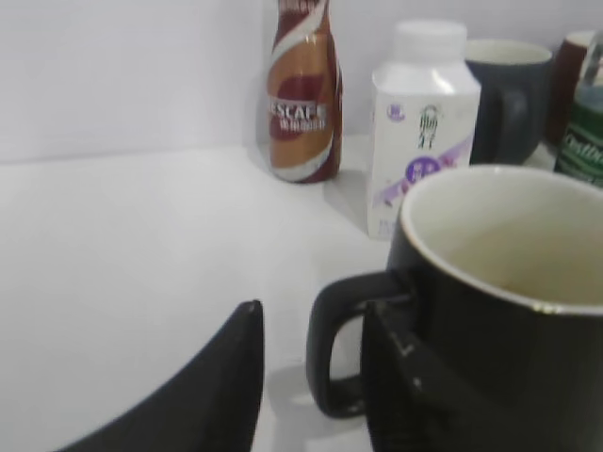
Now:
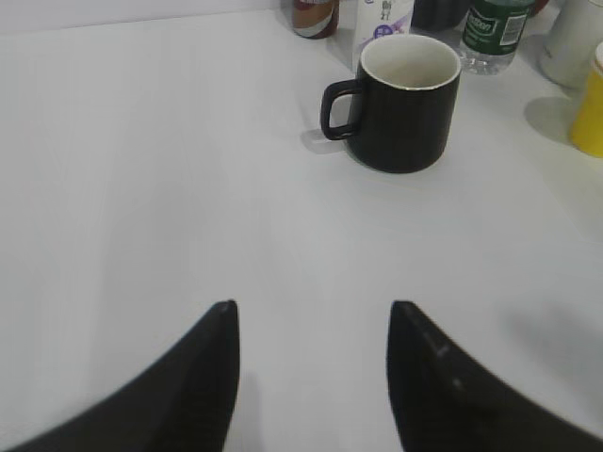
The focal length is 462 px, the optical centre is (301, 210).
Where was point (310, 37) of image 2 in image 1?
[298, 181]
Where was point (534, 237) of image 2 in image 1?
out of view
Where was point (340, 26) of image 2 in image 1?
[344, 166]
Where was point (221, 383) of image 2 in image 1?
on the gripper
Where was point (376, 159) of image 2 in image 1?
out of view
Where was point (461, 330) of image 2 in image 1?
out of view
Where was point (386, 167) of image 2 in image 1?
out of view
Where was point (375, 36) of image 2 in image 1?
[408, 176]
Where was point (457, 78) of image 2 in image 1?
out of view
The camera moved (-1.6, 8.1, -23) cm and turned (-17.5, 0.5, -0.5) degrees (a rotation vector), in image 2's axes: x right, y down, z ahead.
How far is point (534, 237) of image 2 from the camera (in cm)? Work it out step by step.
Match in image 1: out of view, so can't triangulate
Depth by eye ~ 35.9 cm
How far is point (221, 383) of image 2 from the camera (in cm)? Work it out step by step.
Match in image 1: it moves with the camera, so can't triangulate
Depth by eye ~ 9.9 cm
